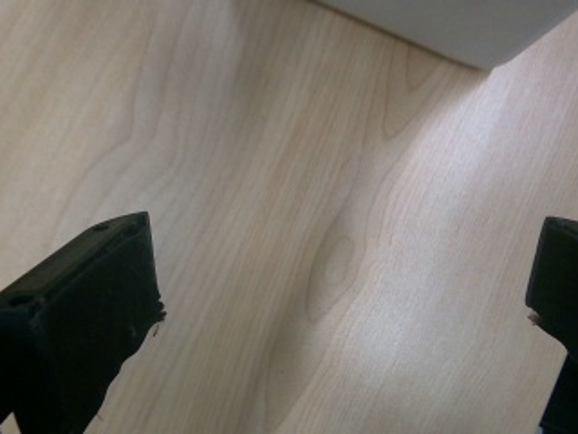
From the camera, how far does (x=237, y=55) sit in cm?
20.0

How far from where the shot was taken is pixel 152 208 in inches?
7.72

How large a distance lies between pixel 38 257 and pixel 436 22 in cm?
21.9

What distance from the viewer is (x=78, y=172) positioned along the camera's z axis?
0.198m

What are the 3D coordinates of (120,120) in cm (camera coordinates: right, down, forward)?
(-8.4, -4.8, 19.9)

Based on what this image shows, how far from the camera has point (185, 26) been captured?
201 mm

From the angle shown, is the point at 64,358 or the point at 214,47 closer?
the point at 64,358

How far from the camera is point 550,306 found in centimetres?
8.3

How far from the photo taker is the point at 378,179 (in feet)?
0.640

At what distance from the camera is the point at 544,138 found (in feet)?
0.641

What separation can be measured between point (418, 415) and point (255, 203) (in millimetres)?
130

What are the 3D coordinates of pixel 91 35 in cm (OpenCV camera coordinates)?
(-10.0, -9.2, 20.2)

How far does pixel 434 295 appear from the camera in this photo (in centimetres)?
19.1

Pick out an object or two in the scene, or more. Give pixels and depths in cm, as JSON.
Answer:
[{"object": "white box", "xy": [466, 28], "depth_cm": 17.0}]

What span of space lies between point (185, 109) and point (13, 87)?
87 mm

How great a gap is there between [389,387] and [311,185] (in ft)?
0.348
